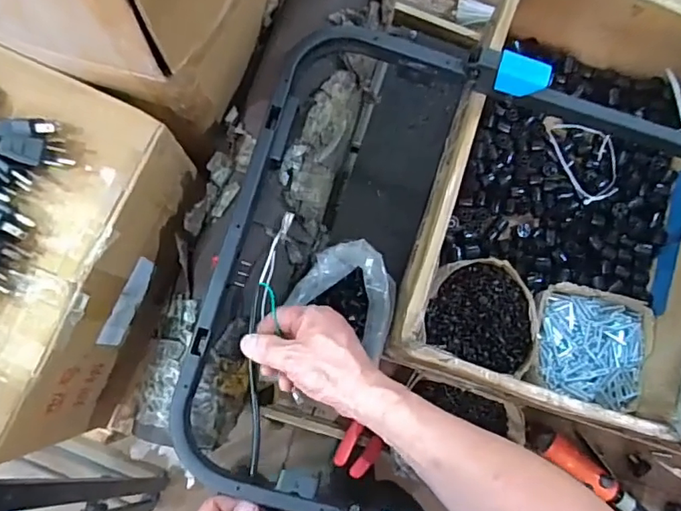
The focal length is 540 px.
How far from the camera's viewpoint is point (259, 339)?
20.32 inches

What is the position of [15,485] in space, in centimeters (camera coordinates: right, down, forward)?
(-31.4, 22.4, 53.8)

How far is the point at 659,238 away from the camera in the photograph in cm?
72.5

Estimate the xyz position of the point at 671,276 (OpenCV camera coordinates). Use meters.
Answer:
(0.444, 0.029, 0.683)

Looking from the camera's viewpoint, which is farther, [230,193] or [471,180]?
[471,180]

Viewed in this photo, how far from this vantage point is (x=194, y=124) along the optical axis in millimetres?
605

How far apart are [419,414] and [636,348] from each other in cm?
40.5

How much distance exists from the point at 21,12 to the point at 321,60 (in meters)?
0.272

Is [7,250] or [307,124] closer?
[7,250]

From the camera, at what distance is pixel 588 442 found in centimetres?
76.1

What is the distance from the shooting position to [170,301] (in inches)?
22.68

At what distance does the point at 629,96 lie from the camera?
782mm

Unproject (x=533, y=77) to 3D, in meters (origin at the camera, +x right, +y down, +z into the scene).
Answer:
(0.203, -0.185, 0.556)

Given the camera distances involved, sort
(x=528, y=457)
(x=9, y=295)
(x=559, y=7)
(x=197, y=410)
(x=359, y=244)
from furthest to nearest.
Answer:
(x=559, y=7) → (x=359, y=244) → (x=197, y=410) → (x=9, y=295) → (x=528, y=457)

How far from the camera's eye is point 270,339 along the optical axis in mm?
514

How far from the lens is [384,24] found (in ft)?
2.103

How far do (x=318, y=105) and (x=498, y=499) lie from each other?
0.425 meters

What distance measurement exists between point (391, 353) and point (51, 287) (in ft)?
1.331

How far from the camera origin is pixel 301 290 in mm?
598

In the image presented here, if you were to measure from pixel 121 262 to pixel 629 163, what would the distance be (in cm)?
68.6

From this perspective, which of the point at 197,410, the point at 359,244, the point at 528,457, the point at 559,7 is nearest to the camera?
the point at 528,457

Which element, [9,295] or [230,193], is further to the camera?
[230,193]

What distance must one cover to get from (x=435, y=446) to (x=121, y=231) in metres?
0.344
